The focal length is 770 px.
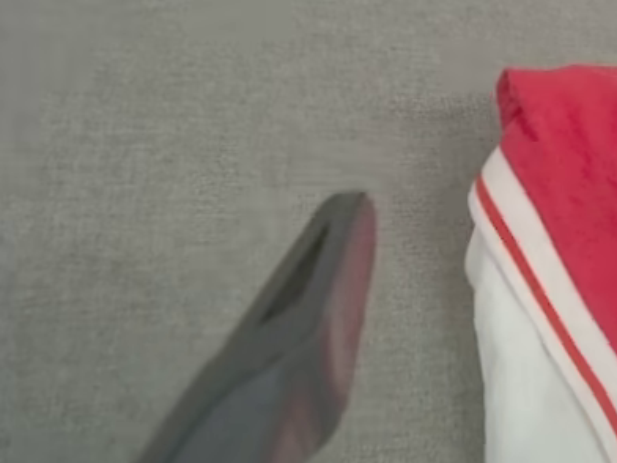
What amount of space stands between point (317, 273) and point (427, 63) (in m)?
0.240

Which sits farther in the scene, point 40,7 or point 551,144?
point 40,7

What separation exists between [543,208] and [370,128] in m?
0.092

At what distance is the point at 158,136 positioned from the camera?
289mm

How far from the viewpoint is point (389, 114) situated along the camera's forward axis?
0.296 meters

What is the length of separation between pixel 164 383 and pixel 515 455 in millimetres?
100

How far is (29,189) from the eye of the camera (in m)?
0.277

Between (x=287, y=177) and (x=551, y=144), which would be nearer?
(x=551, y=144)

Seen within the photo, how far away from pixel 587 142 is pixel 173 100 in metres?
0.154

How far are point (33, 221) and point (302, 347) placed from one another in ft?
0.682

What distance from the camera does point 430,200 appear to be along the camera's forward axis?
276mm

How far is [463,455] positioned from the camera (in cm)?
23.5

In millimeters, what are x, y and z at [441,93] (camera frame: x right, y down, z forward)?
(51, -54, 304)

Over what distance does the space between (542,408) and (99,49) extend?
0.208m

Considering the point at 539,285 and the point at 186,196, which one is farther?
the point at 186,196

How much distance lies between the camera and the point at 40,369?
0.247 metres

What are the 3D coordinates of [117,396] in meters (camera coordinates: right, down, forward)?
(-0.049, 0.043, 0.243)

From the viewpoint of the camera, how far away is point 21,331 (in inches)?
9.93

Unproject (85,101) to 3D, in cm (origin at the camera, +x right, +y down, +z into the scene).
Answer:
(-7.6, -4.7, 29.7)

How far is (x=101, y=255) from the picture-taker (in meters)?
0.264

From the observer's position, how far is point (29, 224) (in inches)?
10.64
